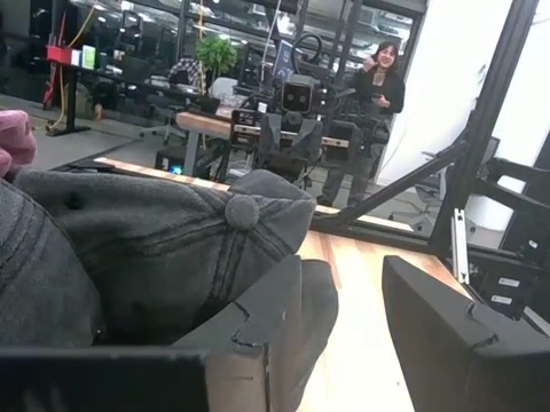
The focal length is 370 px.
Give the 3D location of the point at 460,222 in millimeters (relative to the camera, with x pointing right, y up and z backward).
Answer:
(368, -33, -705)

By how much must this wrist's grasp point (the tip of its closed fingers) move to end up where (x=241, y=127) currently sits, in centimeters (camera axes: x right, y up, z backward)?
(-7.0, 13.8, -46.1)

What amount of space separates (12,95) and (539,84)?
612.8 centimetres

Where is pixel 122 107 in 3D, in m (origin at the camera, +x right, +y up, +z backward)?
(-2.026, 1.321, -5.156)

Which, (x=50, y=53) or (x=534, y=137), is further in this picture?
(x=50, y=53)

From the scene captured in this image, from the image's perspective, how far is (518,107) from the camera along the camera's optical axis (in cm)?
343.2

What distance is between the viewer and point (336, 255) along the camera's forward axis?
2.133ft

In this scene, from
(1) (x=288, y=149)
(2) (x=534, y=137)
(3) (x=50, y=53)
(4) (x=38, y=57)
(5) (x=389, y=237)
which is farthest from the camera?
(4) (x=38, y=57)

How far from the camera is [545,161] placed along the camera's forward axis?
267.7 cm

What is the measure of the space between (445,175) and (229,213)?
2.064ft

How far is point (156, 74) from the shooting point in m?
4.556

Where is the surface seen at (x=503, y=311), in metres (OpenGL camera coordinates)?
(0.501, -0.233, -0.762)

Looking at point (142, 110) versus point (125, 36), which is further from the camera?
point (142, 110)

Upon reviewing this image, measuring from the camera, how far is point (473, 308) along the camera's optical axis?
6.9 cm

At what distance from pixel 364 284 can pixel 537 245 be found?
0.477m

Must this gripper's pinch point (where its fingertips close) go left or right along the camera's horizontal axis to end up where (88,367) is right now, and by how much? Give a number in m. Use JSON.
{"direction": "left", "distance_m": 0.038}

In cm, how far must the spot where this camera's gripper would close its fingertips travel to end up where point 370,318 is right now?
40.3

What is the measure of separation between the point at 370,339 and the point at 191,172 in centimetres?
196.4

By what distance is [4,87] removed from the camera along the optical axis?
5042mm

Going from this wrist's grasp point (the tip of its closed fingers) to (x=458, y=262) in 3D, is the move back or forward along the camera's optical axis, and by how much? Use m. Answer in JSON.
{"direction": "forward", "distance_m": 0.556}

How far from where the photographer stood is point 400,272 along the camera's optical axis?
3.51 inches

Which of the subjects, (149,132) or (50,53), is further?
(149,132)

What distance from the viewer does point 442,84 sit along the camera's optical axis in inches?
157.57

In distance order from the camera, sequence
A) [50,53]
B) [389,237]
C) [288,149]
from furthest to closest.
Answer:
1. [50,53]
2. [389,237]
3. [288,149]

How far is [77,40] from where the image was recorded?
4.369 metres

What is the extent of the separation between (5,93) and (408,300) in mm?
6234

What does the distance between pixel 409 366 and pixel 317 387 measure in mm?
297
